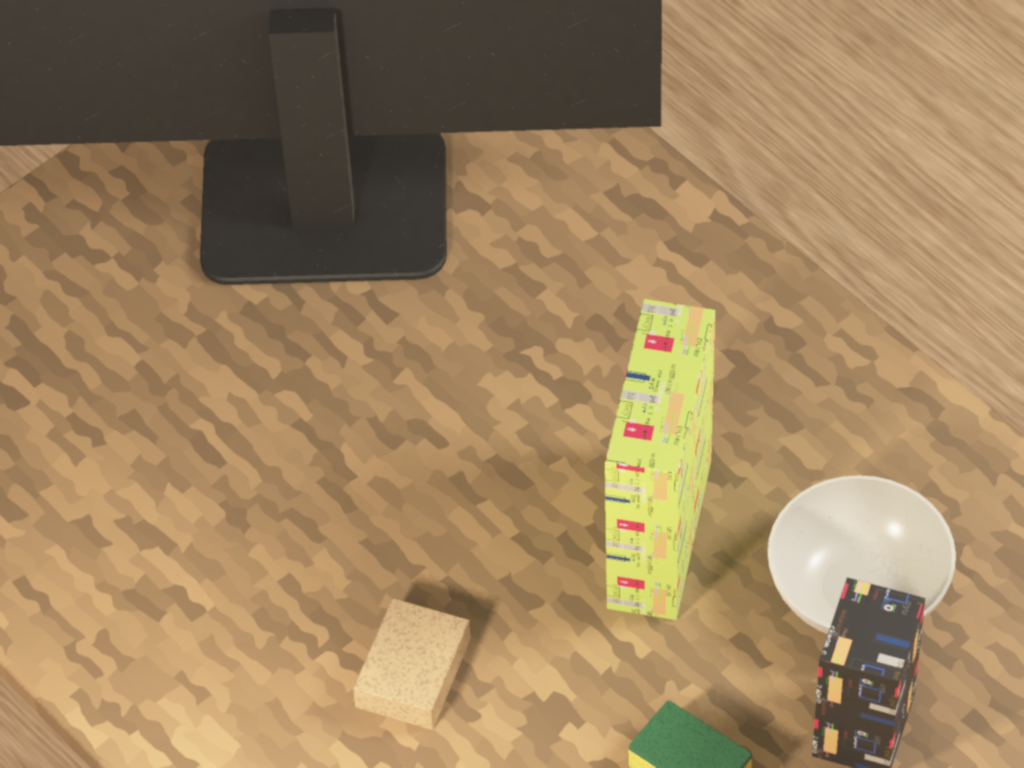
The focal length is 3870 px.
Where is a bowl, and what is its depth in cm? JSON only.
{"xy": [858, 545], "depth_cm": 326.3}
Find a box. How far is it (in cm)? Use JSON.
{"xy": [867, 675], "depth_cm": 302.3}
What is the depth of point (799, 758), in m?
3.15
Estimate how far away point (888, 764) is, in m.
3.12
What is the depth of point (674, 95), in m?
4.35
